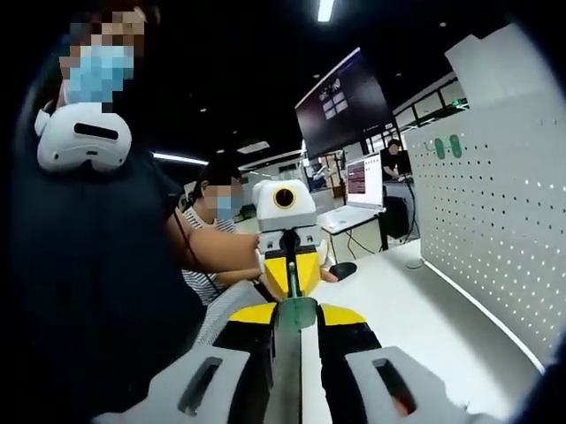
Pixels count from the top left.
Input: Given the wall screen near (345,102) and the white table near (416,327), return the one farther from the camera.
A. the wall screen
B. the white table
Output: A
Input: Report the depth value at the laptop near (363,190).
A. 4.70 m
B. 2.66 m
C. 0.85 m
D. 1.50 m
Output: C
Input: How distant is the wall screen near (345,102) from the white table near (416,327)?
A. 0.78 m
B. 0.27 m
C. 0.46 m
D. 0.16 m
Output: A
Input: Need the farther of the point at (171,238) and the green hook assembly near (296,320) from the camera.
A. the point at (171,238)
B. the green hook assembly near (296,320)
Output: A
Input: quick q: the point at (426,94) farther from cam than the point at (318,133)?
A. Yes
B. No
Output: A
